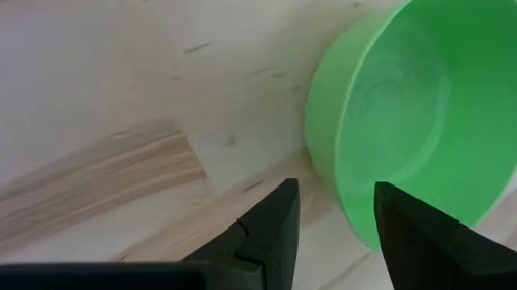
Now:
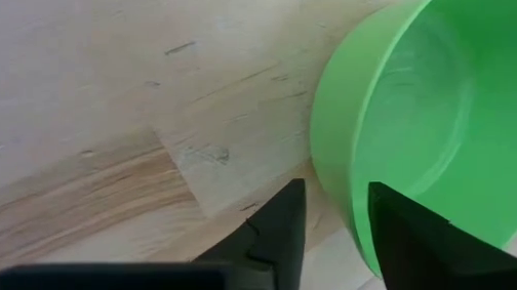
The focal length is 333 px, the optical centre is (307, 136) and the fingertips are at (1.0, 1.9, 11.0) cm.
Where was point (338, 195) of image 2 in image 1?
[330, 179]
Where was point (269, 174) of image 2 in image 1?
[269, 159]
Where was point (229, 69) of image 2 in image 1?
[236, 66]
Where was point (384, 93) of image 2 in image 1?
[368, 91]
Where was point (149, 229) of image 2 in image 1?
[168, 202]
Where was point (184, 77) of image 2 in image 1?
[199, 72]
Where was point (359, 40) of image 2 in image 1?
[345, 42]
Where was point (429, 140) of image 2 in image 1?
[411, 132]
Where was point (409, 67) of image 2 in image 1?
[390, 68]
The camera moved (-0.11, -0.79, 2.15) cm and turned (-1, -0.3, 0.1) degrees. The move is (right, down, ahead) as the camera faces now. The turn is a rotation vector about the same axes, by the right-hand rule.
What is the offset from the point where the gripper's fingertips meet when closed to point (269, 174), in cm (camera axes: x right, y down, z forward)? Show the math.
Match in image 1: (269, 159)
Lens distortion: small
Without the rotation = (269, 159) rotated by (1, 0.3, -0.1) degrees = (271, 153)
Shift in y = 153 - 174 = -21 px
Pixels from centre = 153 - 136 = 17 px
Depth = (focal length * move down - pixels from centre * move ahead) / shift = (333 * (-0.79) - 17 * 2.15) / (-21) = (-263.07 - 36.55) / (-21) = -299.62 / (-21) = 14.3 cm
Right of the camera = (x - centre x) * depth / focal length = (269 - 307) * 14.3 / 333 = -1.6 cm
Down from the camera = (y - centre y) * depth / focal length = (174 - 136) * 14.3 / 333 = 1.6 cm
Offset = (right, down, depth) - fingertips = (-1.6, 1.6, 14.3) - (1.0, 1.9, 11.0) = (-2.6, -0.3, 3.3) cm
Is that point where the fingertips would close? no
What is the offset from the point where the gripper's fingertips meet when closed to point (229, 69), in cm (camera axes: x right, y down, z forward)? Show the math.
Match in image 1: (236, 66)
Lens distortion: small
Without the rotation = (236, 66) rotated by (1, 0.3, -0.1) degrees = (237, 60)
Shift in y = 60 - 69 = -9 px, too small to triangulate
Depth ~ 11.6 cm
Right of the camera = (x - centre x) * depth / focal length = (229 - 307) * 11.6 / 333 = -2.7 cm
Down from the camera = (y - centre y) * depth / focal length = (69 - 136) * 11.6 / 333 = -2.3 cm
Offset = (right, down, depth) - fingertips = (-2.7, -2.3, 11.6) - (1.0, 1.9, 11.0) = (-3.7, -4.2, 0.6) cm
Is that point where the fingertips would close? no
